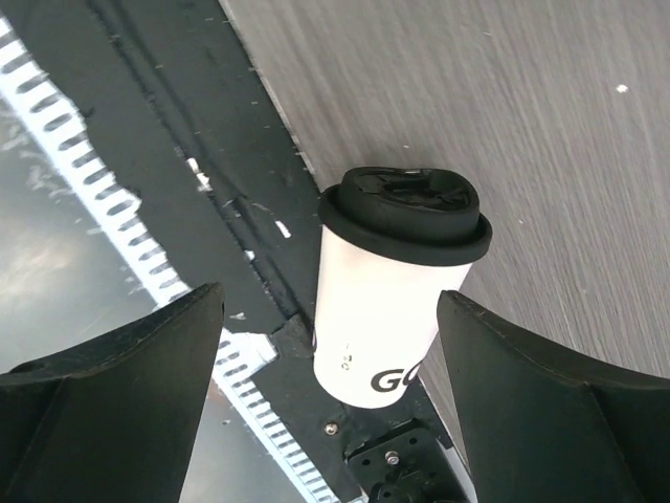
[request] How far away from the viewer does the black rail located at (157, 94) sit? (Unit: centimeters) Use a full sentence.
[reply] Measured from the camera, the black rail located at (157, 94) is 22.8 centimeters away.
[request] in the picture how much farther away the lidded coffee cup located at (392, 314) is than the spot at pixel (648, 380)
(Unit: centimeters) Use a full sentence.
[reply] The extra depth of the lidded coffee cup located at (392, 314) over the spot at pixel (648, 380) is 12.9 centimeters.
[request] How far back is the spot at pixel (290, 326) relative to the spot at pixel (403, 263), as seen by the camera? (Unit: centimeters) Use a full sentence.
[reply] The difference in camera distance, the spot at pixel (290, 326) minus the spot at pixel (403, 263), is 9.9 centimeters.
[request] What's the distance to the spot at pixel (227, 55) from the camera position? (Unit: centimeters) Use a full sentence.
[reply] Seen from the camera, the spot at pixel (227, 55) lies at a depth of 22.4 centimeters.
